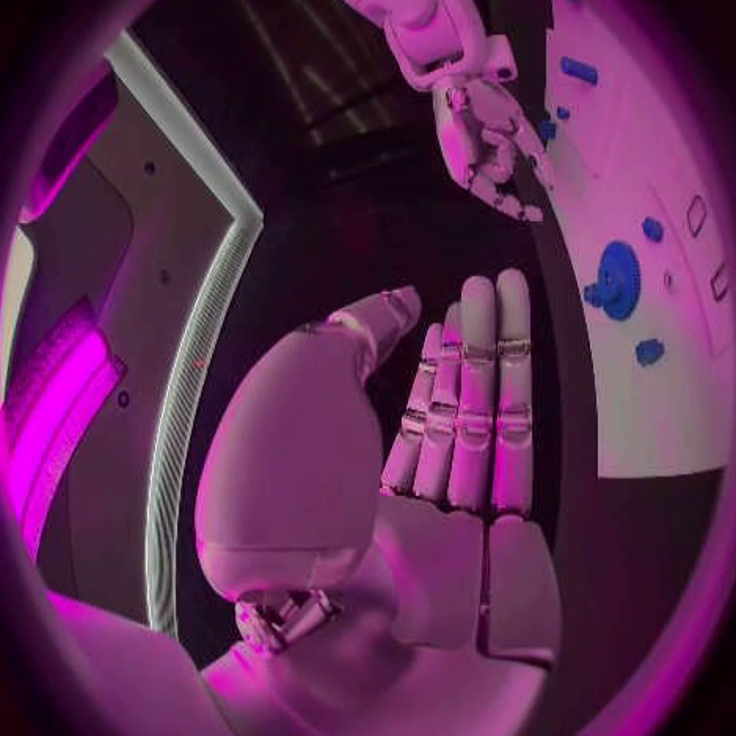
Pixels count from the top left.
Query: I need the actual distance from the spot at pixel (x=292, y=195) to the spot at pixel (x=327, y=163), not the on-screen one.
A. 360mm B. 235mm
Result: A
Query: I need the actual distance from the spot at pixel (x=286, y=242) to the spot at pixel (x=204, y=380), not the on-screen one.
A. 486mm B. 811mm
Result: B
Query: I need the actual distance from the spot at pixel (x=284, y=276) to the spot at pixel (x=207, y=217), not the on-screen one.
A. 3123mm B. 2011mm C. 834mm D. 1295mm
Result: C
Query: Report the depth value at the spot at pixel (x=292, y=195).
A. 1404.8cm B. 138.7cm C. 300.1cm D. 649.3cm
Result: B
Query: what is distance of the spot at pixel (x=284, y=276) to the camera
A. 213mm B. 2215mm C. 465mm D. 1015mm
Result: D
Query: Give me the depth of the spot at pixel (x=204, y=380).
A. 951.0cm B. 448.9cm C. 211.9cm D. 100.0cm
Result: D
